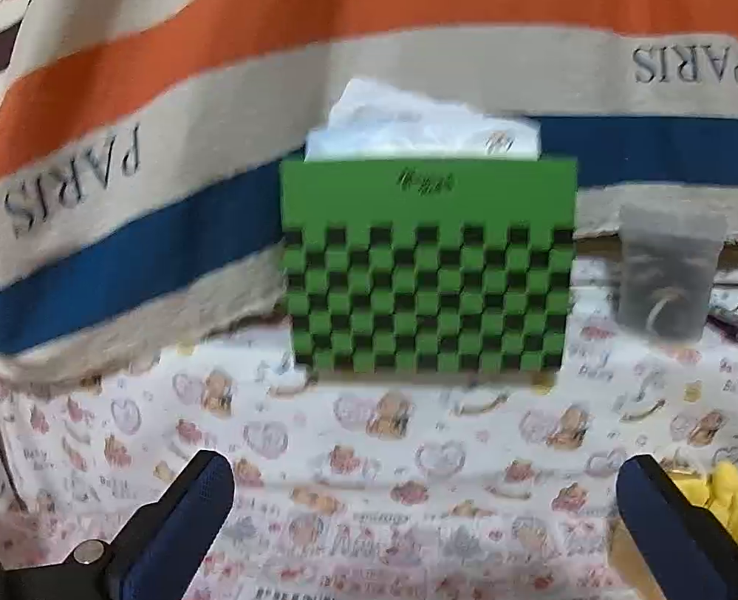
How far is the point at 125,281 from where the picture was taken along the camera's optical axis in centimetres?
30.1

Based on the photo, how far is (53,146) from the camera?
257mm

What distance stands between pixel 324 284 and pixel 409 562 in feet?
0.667

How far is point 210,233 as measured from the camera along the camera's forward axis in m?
0.313

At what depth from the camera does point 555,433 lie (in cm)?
30.1

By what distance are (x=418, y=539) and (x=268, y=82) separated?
0.353 metres

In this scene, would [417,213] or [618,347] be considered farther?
[618,347]

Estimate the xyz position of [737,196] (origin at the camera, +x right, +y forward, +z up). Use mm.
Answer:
(328, 302, 101)

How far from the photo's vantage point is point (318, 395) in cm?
31.7

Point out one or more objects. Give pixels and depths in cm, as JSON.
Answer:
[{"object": "box", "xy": [730, 506], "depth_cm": 23.9}, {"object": "striped towel", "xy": [349, 14], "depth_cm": 31.9}]

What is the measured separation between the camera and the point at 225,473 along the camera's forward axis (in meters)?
0.103

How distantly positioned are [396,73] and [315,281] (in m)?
0.191

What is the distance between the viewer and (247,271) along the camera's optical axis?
1.117 ft

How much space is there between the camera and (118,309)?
306 mm

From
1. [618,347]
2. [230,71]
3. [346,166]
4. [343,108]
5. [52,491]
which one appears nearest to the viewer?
[346,166]

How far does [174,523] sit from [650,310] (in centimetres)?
34.2

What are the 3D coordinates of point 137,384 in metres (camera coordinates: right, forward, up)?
(-0.194, 0.336, -0.066)

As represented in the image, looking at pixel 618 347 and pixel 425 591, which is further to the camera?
pixel 618 347
